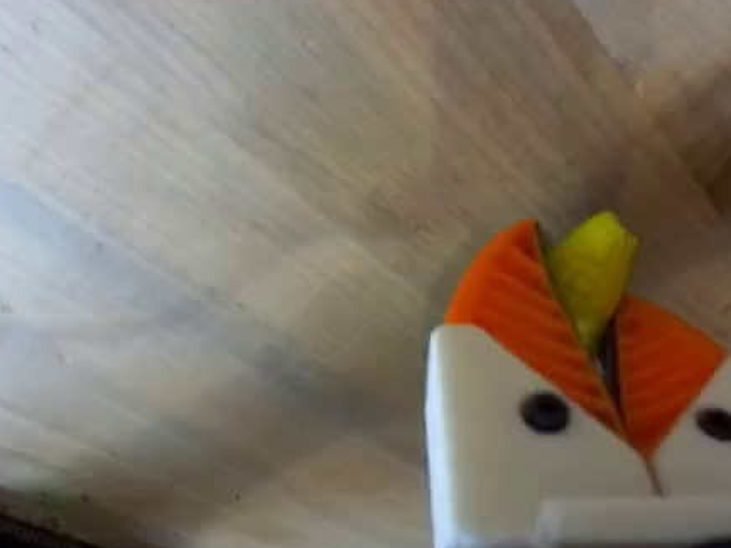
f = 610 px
Pixel (373, 474) has a depth from the camera of 26.5 cm.
Seen from the camera, pixel (379, 150) lies at a depth of 19.4 cm.
The camera depth at pixel (515, 103) is 19.0 cm.
Seen from the camera, pixel (262, 366) lies at a depth of 23.2 cm.
Seen from the camera, pixel (211, 329) lies at a depth of 22.3 cm.
Of the two, pixel (140, 535) and pixel (348, 280), the farther is pixel (140, 535).
The vector from pixel (348, 280) to pixel (515, 103) has a length of 8.1 cm.
